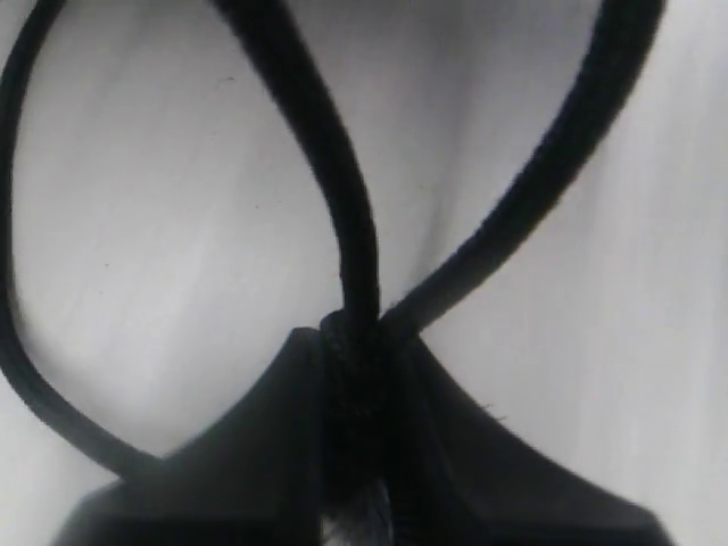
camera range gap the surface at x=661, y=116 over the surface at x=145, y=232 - 3.6 centimetres
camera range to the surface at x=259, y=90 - 20.2 centimetres
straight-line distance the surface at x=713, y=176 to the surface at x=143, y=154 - 21.0 centimetres
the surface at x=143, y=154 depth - 19.1 centimetres
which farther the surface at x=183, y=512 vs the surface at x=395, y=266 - the surface at x=395, y=266
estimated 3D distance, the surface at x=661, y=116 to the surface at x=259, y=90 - 15.5 centimetres
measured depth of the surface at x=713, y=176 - 21.7 centimetres
